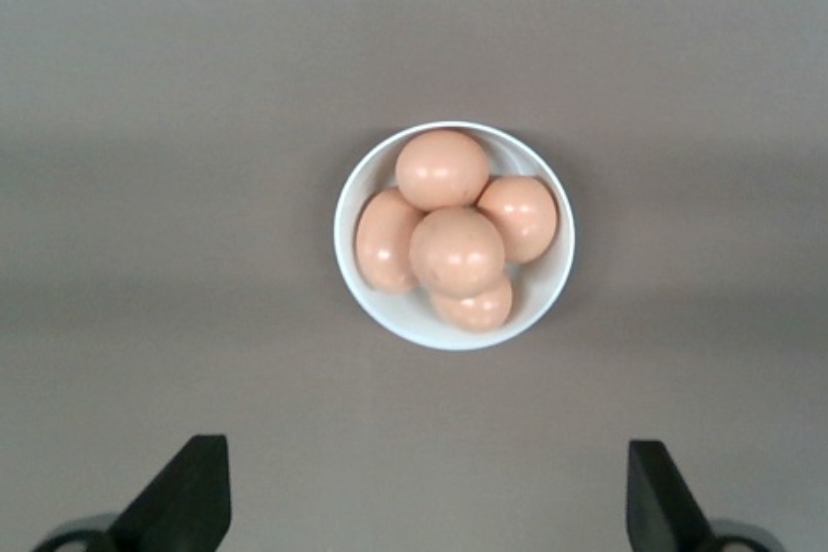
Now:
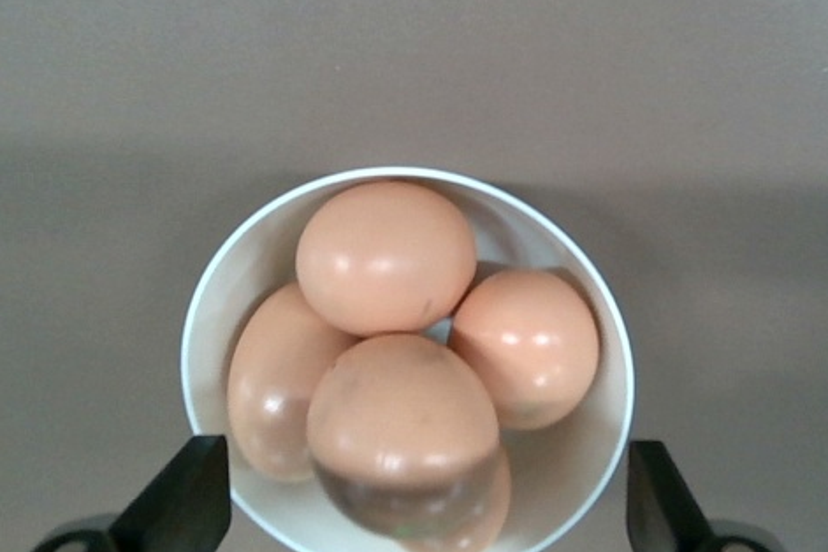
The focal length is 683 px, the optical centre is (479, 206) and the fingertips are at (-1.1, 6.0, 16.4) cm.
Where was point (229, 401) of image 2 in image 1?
[358, 255]
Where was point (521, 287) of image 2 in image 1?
[514, 182]
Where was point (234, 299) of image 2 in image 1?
[357, 199]
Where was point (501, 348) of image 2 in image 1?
[504, 214]
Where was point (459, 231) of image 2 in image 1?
[479, 155]
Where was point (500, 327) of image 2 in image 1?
[503, 203]
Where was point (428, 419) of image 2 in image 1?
[471, 237]
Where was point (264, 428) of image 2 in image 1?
[379, 266]
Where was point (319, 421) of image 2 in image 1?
[416, 248]
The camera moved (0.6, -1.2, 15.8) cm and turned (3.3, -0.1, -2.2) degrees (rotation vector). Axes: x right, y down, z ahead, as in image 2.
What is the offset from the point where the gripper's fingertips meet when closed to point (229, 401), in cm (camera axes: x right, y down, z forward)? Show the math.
In image 1: (358, 255)
Lens distortion: small
Corrected for the turn = (358, 255) rotated by (-3.3, 0.1, 2.2) degrees = (356, 290)
Disparity in x = 356 - 229 = 127 px
Pixels from centre = 356 - 479 = -123 px
Depth = (focal length * move right - pixels from centre * move ahead) / disparity = (683 * 0.6 - (-123) * 15.8) / 127 = (409.8 - (-1943.4)) / 127 = 2353.2 / 127 = 18.5 cm
Right of the camera = (x - centre x) * depth / focal length = (229 - 479) * 18.5 / 683 = -6.8 cm
Down from the camera = (y - centre y) * depth / focal length = (401 - 206) * 18.5 / 683 = 5.3 cm
From the fingertips = (right, down, depth) - fingertips = (-6.8, 5.3, 18.5) - (-1.1, 6.0, 16.4) = (-5.7, -0.7, 2.1) cm
Is that point where the fingertips would close? no
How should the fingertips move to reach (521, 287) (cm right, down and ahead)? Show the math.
In image 1: (514, 182)
Lens distortion: small
Corrected for the turn = (514, 182) rotated by (-3.3, 0.1, 2.2) degrees = (515, 223)
Disparity in y = 223 - 287 = -64 px
Pixels from centre = 223 - 206 = 17 px
Depth = (focal length * move down - pixels from centre * move ahead) / disparity = (683 * (-1.2) - 17 * 15.8) / (-64) = (-819.6 - 268.6) / (-64) = -1088.2 / (-64) = 17.0 cm
Right of the camera = (x - centre x) * depth / focal length = (521 - 479) * 17.0 / 683 = 1.0 cm
Down from the camera = (y - centre y) * depth / focal length = (287 - 206) * 17.0 / 683 = 2.0 cm
From the fingertips = (right, down, depth) - fingertips = (1.0, 2.0, 17.0) - (-1.1, 6.0, 16.4) = (2.1, -4.0, 0.6) cm
Is that point where the fingertips would close? no
